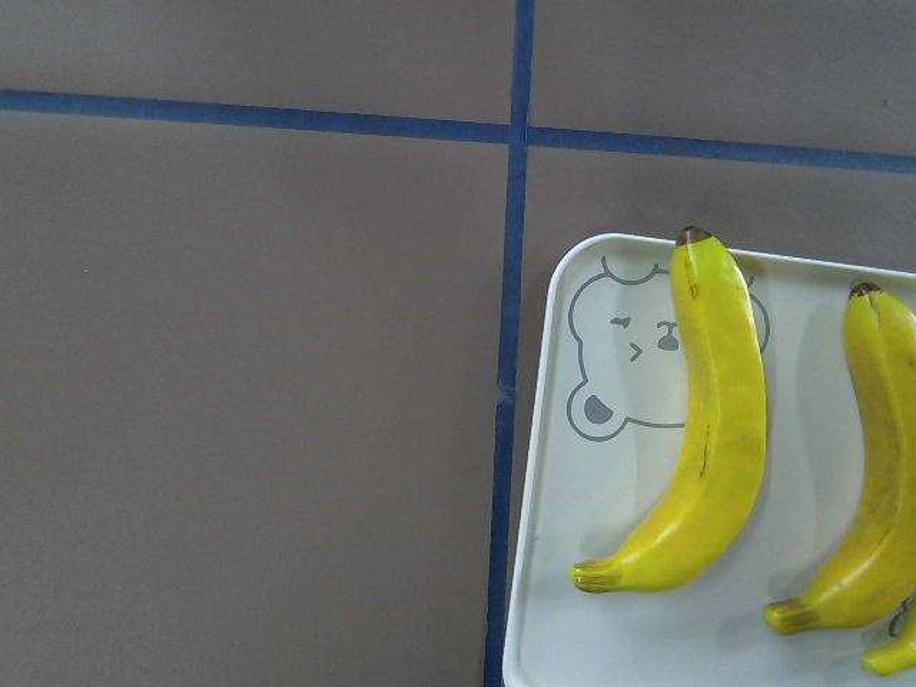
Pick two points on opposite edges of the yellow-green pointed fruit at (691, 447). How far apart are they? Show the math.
Physical size ≈ 16.5 cm
Endpoints: (645, 590), (745, 281)
Apparent size = √((745 − 645)² + (590 − 281)²) = 325 px
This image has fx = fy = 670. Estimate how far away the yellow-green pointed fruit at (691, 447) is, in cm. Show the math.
Distance from the camera = focal length × physical size / apparent size = 670 × 16.5 / 325 = 34.0 cm
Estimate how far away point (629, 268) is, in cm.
35.5
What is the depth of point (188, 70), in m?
0.327
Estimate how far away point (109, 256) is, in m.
0.330
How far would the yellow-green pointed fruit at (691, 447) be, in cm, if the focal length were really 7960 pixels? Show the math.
Distance from the camera = focal length × physical size / apparent size = 7960 × 16.5 / 325 = 404.1 cm
